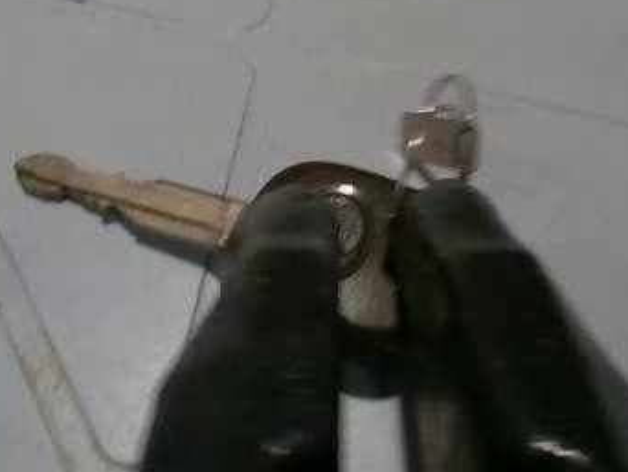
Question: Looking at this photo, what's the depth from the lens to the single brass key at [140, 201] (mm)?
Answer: 128 mm

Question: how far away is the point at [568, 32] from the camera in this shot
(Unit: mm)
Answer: 169 mm

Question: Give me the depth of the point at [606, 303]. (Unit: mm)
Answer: 127 mm

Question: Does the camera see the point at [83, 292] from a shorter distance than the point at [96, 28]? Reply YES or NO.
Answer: YES

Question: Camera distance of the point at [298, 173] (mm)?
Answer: 133 mm

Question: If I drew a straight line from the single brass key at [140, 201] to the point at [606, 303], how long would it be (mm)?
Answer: 80 mm

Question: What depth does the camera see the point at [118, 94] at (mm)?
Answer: 149 mm

